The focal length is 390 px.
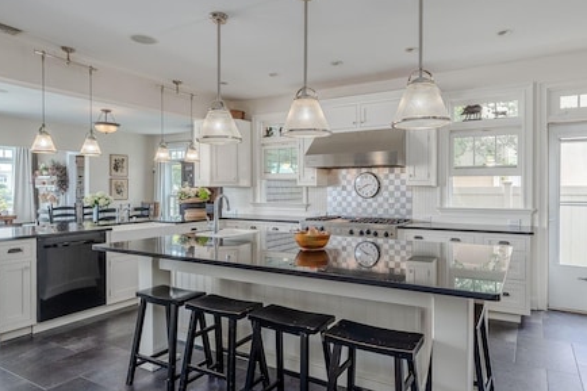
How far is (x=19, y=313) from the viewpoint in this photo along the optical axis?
11.9 ft

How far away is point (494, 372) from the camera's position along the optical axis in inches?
104

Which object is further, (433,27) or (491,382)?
(433,27)

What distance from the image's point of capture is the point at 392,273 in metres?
1.81

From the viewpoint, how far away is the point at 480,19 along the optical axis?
3.13m

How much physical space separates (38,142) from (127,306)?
201cm

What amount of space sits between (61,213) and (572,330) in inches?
246

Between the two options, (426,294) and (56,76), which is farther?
(56,76)

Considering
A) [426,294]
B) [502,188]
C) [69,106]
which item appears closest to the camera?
[426,294]

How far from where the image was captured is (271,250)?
254cm

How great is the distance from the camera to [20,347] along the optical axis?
3461mm

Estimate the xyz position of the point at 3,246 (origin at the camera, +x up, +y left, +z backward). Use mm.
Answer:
(-437, 2395, -3534)

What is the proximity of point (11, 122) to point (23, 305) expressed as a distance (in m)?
5.65

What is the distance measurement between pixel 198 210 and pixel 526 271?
3.95m

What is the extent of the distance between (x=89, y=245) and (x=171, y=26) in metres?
2.25

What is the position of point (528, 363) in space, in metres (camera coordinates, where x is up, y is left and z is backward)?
(-1.26, -1.77, -2.75)

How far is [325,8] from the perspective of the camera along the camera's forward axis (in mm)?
3079

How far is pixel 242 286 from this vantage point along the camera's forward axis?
9.36 feet

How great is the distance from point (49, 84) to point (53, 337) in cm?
250

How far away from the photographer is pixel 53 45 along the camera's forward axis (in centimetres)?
410

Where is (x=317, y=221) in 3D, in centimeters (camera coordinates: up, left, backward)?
(-32, -32, -485)

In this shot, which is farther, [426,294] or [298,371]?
[298,371]

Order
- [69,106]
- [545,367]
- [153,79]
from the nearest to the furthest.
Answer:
[545,367], [153,79], [69,106]
